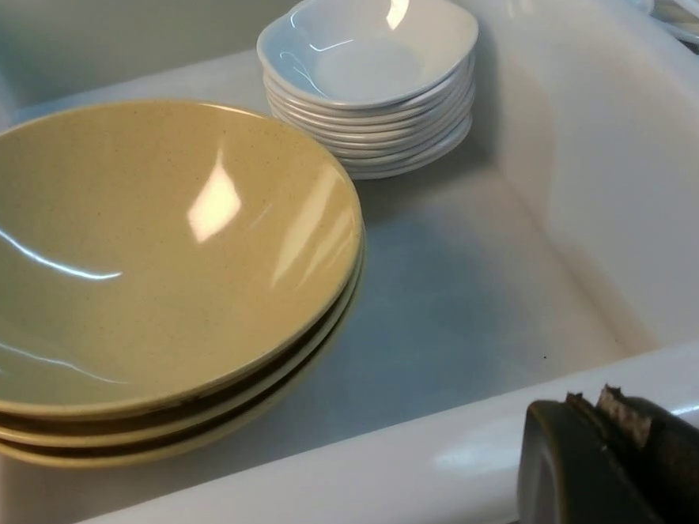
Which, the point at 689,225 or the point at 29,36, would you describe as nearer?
the point at 689,225

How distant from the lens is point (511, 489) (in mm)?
208

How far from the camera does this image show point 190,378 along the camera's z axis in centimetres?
35.4

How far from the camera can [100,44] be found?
58.4cm

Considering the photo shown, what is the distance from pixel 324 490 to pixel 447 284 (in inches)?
9.76

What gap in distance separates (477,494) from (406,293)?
23.6 centimetres

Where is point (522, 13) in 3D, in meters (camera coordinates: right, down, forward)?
(0.100, -0.144, 0.424)

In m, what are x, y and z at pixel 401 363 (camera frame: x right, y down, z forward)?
(0.029, 0.057, 0.404)

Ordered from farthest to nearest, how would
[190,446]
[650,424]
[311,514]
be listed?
[190,446] > [311,514] > [650,424]

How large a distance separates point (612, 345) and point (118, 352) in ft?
0.880

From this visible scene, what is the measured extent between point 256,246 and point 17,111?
321 millimetres

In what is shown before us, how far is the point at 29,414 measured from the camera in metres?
0.252

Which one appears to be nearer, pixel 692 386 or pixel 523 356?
pixel 692 386

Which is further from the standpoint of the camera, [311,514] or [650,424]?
[311,514]

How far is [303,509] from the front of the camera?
0.204 meters

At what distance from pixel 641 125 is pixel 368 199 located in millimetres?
197

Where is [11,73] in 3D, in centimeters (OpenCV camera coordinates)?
(-27.6, -15.5, 57.6)

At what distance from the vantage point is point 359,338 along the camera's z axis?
1.367ft

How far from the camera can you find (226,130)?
0.408 m

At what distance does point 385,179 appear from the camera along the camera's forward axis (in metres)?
0.507

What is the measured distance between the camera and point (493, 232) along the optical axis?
466mm

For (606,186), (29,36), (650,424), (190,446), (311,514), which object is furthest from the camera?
(29,36)

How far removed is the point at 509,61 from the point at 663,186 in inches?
5.93
